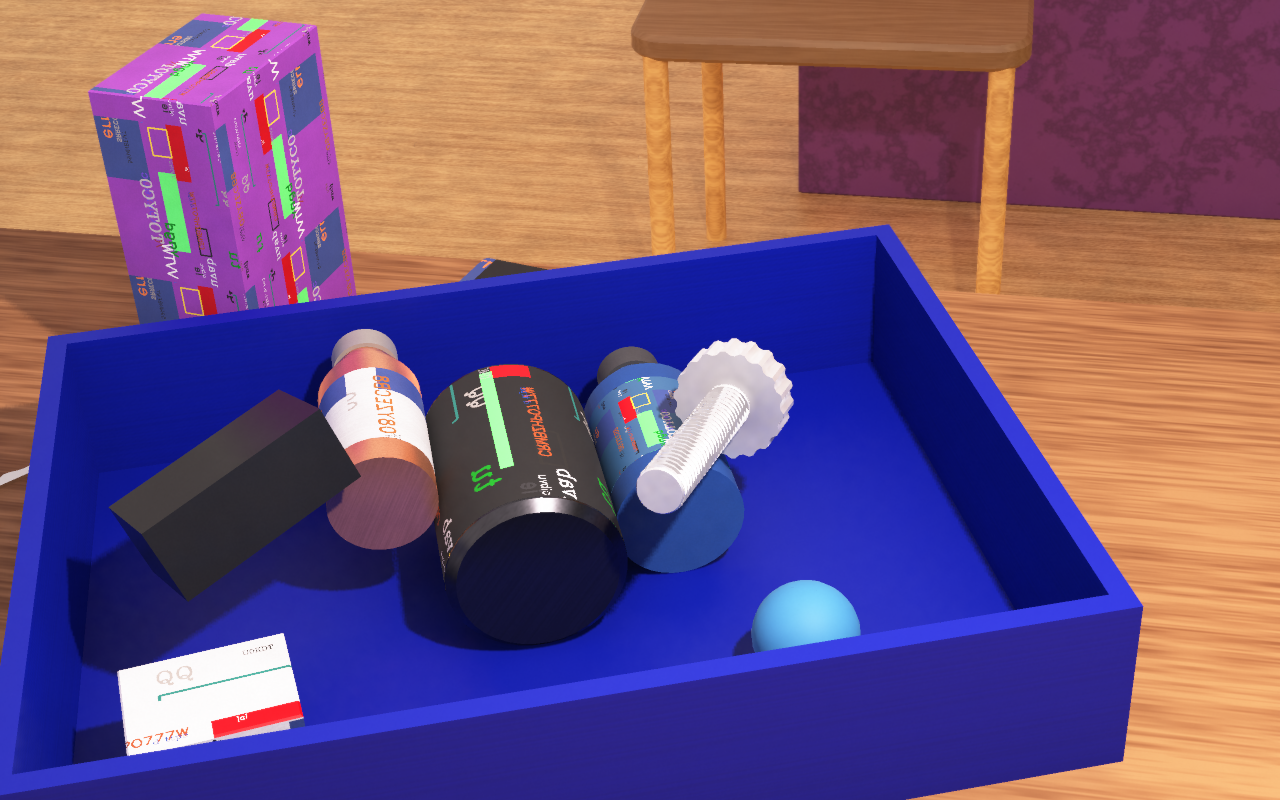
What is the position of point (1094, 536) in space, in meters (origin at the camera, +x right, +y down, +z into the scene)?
(0.169, 0.051, 0.695)

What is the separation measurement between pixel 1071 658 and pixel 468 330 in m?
0.344

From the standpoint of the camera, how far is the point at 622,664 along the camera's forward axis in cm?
75.6

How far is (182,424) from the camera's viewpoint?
882 millimetres

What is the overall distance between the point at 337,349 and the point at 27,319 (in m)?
0.265

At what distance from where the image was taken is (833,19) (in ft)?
6.769

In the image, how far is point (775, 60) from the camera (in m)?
2.031

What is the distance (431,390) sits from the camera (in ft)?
2.948

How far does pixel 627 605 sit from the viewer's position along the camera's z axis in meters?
0.787

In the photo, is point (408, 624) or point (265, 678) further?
point (408, 624)

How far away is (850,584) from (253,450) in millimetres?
256

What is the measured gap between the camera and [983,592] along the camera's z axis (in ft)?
2.570

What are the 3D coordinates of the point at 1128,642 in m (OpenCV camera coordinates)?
(0.175, 0.087, 0.668)

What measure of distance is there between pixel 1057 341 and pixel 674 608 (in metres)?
0.286

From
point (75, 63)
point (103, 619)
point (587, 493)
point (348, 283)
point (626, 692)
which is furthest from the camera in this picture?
point (75, 63)

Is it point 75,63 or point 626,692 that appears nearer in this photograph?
point 626,692

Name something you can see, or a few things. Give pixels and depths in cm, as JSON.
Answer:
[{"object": "block", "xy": [235, 492], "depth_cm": 70.9}, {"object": "bolt", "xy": [721, 412], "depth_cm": 75.1}]

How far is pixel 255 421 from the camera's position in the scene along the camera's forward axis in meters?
0.740
